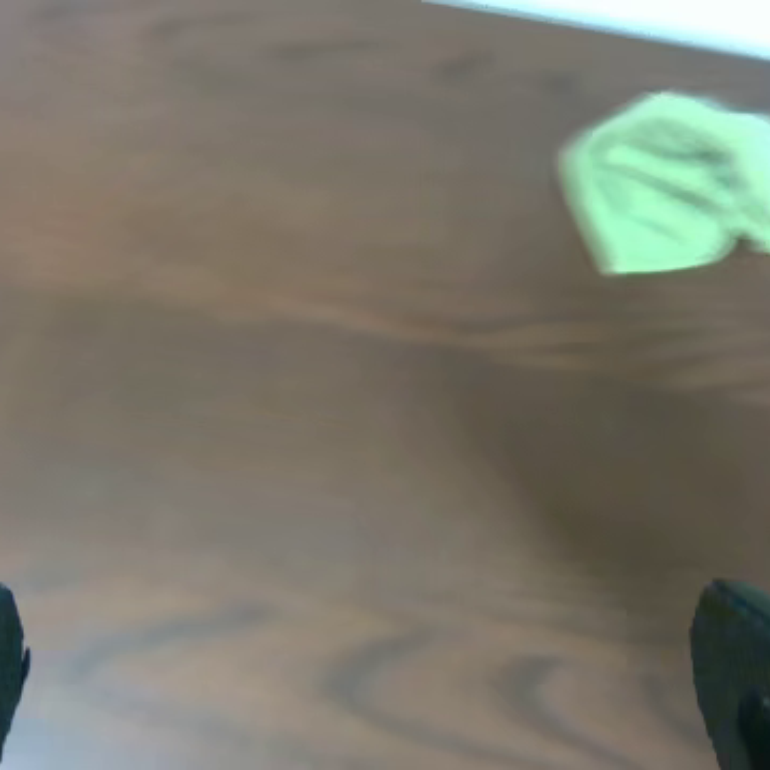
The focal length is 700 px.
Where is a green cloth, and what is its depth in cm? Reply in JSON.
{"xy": [691, 174], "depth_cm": 46.7}
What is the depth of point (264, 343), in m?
0.45
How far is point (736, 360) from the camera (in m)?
0.47
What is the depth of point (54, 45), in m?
0.54
